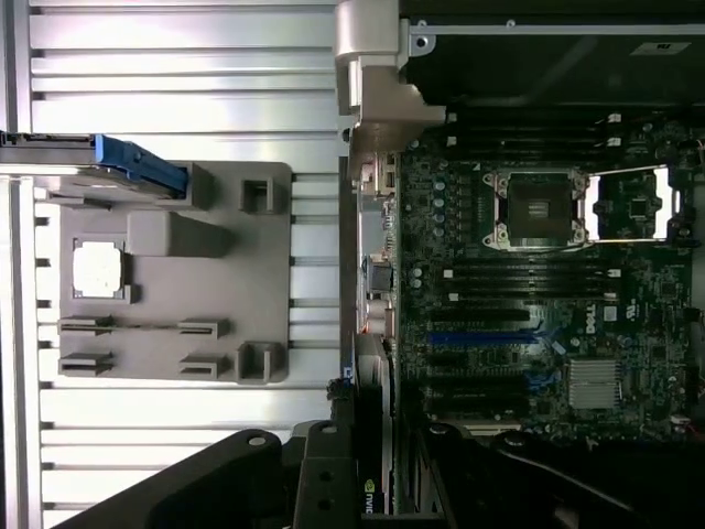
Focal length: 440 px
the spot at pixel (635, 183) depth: 38.9 cm.
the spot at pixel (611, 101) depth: 37.5 cm.
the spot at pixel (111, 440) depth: 41.9 cm.
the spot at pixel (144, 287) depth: 40.7 cm.
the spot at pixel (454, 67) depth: 30.7 cm.
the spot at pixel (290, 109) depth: 40.8 cm.
